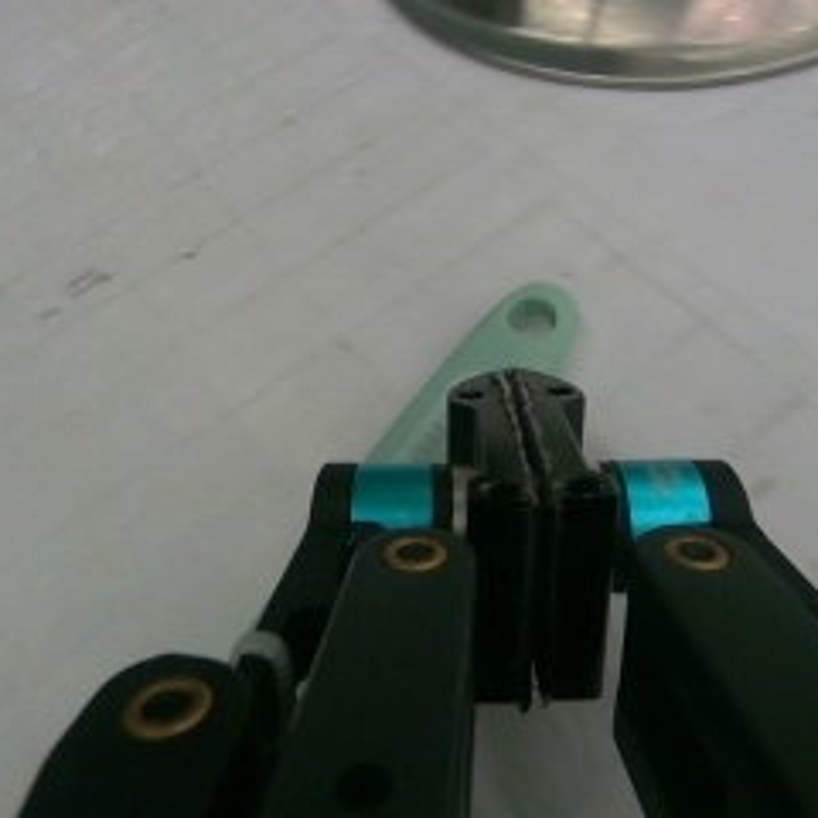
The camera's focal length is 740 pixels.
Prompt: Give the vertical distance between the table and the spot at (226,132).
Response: About 0 mm

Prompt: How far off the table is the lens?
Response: About 100 mm

